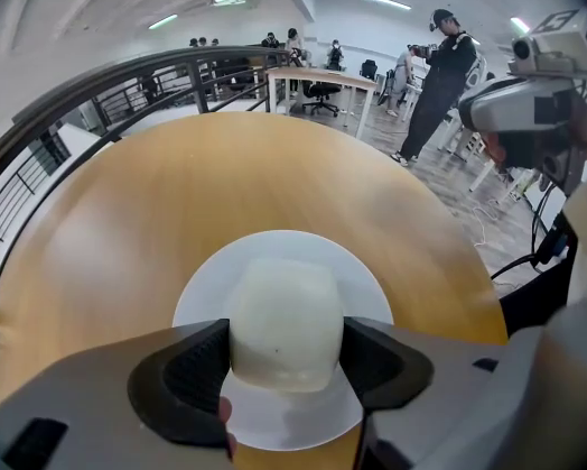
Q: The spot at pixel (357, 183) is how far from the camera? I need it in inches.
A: 8.0 inches.
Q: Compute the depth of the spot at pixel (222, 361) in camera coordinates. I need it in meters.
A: 0.064 meters.
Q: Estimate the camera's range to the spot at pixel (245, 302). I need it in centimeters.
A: 7.0 centimeters.
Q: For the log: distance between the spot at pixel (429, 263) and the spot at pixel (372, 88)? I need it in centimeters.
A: 173.6 centimeters.
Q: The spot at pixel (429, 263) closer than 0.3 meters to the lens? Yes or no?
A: Yes.
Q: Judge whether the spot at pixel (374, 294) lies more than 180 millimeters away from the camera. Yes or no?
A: No.
